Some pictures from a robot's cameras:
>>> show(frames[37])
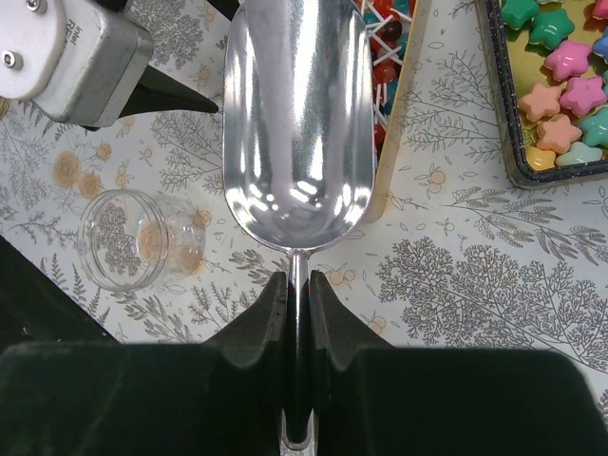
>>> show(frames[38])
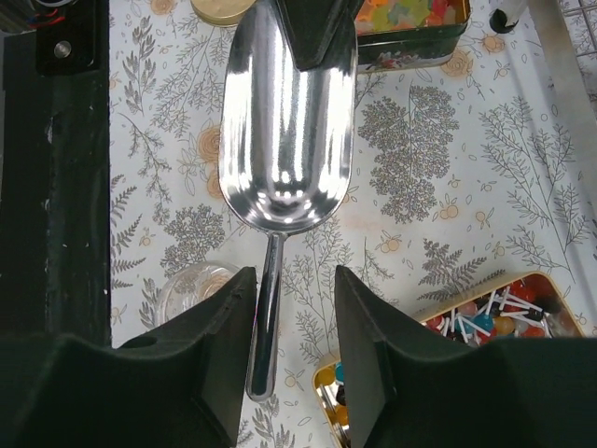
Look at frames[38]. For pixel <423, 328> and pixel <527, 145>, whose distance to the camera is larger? Pixel <527, 145>.
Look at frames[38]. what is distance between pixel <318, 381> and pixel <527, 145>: Approx. 27.6 cm.
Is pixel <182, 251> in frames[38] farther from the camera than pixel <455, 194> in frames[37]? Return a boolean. True
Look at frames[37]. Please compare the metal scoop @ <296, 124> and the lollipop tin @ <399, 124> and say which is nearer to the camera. The metal scoop.
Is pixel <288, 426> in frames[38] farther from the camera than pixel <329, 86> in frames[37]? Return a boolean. True
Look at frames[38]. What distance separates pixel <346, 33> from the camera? Approx. 16.8 cm.
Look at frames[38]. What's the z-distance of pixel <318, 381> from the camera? Approx. 30.6 cm.
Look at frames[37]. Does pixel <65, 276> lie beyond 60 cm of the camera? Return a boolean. False
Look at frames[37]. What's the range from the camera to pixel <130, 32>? Approx. 12.6 cm.
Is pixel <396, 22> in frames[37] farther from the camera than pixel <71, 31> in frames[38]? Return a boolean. False
